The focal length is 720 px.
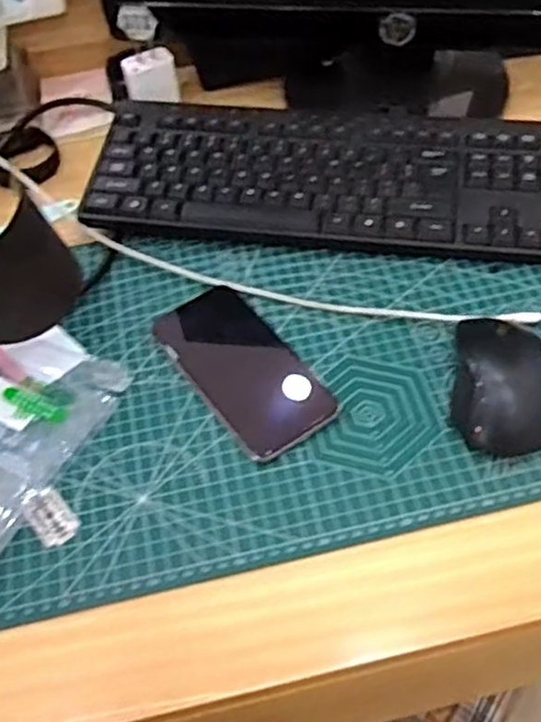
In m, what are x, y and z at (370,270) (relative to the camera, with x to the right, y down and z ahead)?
(0.075, -0.067, 0.540)

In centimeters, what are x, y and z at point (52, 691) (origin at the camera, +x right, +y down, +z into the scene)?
(-11.4, 17.4, 37.5)

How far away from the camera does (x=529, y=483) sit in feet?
1.389

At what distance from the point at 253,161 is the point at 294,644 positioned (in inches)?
14.48

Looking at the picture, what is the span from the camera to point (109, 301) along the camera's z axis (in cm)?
53.7

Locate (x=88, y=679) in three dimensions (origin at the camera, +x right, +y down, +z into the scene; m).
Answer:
(-0.096, 0.169, 0.379)

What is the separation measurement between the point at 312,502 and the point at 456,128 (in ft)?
1.123

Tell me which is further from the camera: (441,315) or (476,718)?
(476,718)

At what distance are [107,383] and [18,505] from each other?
0.104 meters

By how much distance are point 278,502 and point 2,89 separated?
0.482 metres

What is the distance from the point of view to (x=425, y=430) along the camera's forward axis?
452 mm

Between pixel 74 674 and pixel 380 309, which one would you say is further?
pixel 380 309

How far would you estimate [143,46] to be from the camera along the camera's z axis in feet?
2.116

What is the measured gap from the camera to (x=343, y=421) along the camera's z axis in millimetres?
460

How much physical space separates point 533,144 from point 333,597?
0.387m

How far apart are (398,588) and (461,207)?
0.290 m

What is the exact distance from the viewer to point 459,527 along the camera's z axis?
1.346ft

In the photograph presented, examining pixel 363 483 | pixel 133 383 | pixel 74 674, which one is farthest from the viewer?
pixel 133 383

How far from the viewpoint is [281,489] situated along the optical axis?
433mm

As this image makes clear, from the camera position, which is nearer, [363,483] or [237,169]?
[363,483]

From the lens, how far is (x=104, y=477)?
448mm

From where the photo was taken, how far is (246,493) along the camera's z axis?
0.434m

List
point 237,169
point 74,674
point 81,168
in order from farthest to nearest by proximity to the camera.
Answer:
point 81,168 > point 237,169 > point 74,674
